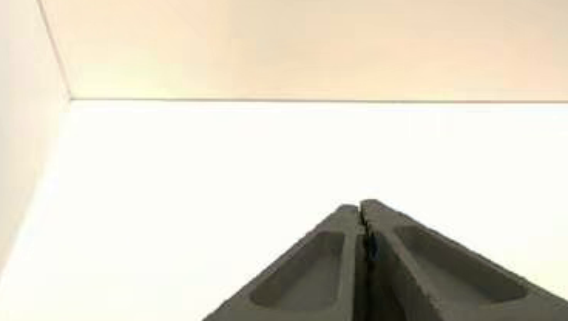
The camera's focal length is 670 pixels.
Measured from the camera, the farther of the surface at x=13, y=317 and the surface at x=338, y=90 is the surface at x=338, y=90.
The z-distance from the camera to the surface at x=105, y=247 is 52 centimeters.
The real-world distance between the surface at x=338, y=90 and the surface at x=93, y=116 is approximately 22 centimeters.
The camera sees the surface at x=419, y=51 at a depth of 55 centimeters.
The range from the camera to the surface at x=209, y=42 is 56 centimeters.
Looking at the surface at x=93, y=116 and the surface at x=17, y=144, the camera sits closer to the surface at x=17, y=144.
